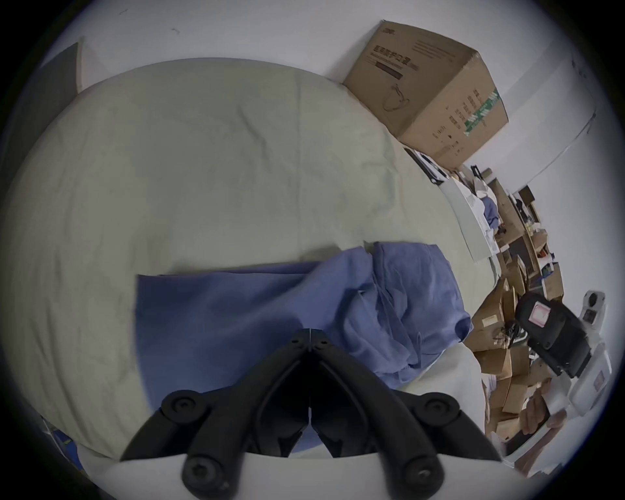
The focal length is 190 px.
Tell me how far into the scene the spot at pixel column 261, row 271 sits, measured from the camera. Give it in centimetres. about 16.4 cm
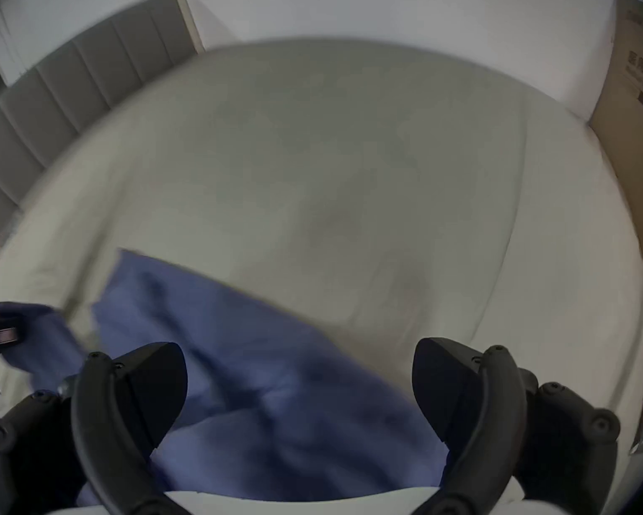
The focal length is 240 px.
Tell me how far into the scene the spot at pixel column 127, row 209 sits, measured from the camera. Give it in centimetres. about 22.0 cm
